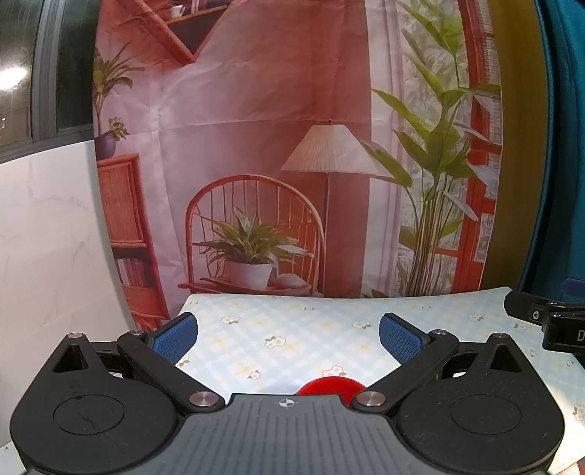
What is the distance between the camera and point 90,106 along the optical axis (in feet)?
2.59

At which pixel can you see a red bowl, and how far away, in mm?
[328, 385], 375 mm

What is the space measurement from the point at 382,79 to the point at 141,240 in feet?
2.73

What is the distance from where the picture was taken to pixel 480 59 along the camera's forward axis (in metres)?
0.49

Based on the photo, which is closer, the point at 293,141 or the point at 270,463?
the point at 270,463

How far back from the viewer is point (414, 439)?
42mm

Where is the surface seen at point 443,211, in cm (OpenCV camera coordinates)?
(39.4, -6.9, 65.7)

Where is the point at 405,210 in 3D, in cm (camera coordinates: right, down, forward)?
(28.7, -6.9, 67.6)

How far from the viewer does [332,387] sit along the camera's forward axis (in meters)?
0.37

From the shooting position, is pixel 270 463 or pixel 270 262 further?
pixel 270 262

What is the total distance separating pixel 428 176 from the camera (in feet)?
2.09

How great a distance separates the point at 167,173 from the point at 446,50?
2.669ft

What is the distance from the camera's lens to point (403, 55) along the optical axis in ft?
1.75

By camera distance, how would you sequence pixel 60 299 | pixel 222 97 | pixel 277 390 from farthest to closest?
pixel 60 299 > pixel 222 97 > pixel 277 390

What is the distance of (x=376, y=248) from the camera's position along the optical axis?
0.73 m

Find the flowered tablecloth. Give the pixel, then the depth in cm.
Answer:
[292,333], 62.1 cm

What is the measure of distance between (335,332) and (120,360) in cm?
58.1

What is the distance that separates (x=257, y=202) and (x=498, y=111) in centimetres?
70.0

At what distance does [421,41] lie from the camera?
51.1 centimetres
